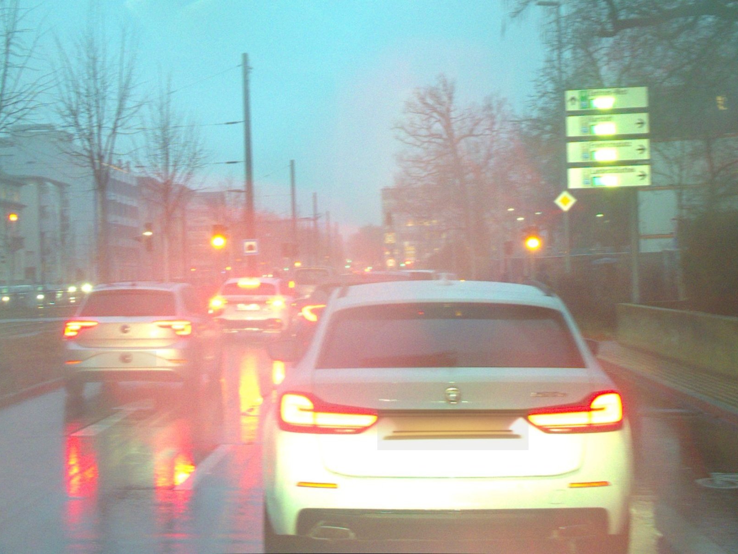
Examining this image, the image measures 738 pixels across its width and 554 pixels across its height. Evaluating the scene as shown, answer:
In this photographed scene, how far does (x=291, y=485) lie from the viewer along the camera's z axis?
23.7 ft

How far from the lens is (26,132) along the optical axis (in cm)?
2274

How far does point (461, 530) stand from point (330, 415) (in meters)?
0.78

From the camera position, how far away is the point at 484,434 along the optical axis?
7.10m

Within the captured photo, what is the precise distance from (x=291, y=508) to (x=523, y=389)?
1180 millimetres

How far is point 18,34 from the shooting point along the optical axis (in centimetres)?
2339

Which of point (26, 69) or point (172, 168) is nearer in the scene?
point (26, 69)

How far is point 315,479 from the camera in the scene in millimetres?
7145

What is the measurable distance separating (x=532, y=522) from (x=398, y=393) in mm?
824

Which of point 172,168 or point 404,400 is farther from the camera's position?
point 172,168

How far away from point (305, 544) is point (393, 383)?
0.82 metres

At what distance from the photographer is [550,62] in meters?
34.6

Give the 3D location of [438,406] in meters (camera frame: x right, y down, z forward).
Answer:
(0.31, 0.58, 7.12)

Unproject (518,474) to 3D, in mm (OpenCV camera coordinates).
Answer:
(672, 881, 7126)

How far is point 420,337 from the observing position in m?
7.19

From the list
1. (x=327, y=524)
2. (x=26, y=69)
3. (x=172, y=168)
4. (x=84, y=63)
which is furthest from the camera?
(x=172, y=168)

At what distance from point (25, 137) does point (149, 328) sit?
510 cm

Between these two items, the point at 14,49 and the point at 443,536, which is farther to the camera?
the point at 14,49

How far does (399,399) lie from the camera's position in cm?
716

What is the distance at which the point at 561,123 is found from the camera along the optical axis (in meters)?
34.6

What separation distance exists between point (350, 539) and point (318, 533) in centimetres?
14

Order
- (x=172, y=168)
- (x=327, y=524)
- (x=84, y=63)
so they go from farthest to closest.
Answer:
(x=172, y=168) → (x=84, y=63) → (x=327, y=524)

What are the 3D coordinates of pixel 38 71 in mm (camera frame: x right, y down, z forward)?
(-4933, -3047, 23496)
